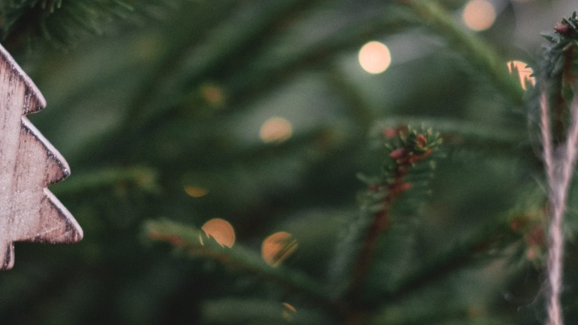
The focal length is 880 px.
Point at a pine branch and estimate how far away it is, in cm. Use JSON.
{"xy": [234, 258], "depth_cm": 27.5}
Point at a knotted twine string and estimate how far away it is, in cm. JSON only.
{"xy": [559, 198], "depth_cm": 25.2}
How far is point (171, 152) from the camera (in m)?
0.37
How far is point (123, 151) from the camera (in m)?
0.36
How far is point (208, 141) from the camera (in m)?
0.38
